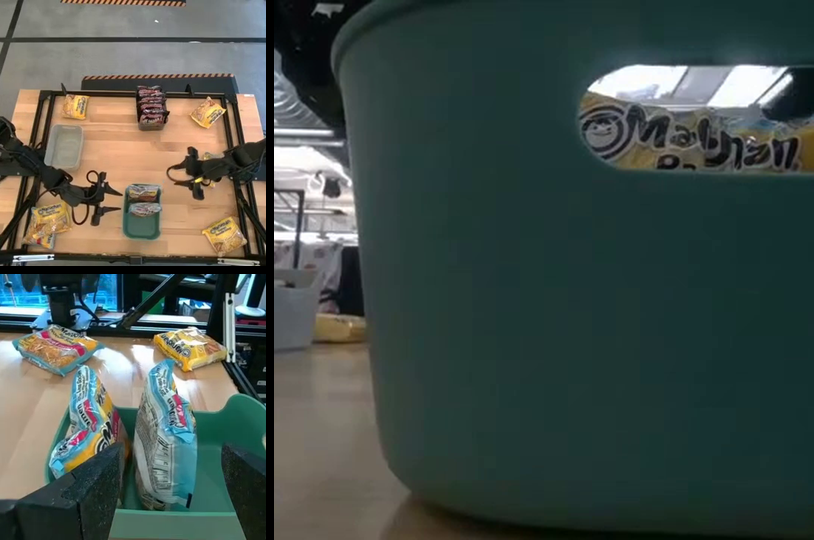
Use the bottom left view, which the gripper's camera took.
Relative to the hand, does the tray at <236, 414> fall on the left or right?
Right, that's it.
